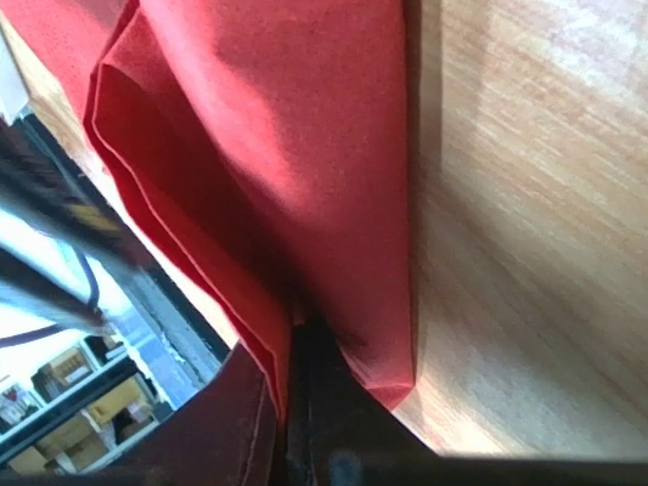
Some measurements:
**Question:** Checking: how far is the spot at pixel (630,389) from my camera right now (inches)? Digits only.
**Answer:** 3.5

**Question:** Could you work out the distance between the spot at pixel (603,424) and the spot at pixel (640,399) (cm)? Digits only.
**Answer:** 1.2

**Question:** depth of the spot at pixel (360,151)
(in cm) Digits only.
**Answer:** 9.9

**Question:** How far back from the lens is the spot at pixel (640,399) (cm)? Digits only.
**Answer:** 8.9

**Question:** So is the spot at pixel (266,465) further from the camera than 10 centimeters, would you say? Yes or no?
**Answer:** no

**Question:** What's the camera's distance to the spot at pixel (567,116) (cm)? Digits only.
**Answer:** 7.3

